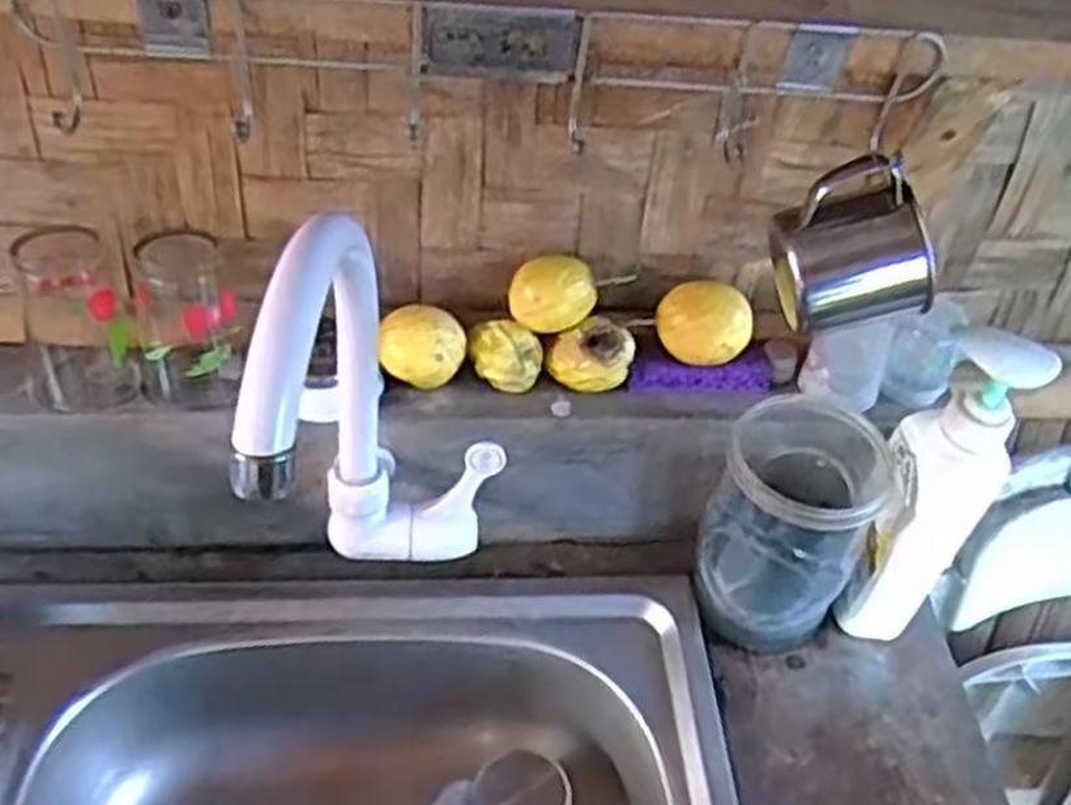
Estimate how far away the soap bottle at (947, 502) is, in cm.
63.0
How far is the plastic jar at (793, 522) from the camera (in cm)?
66.6
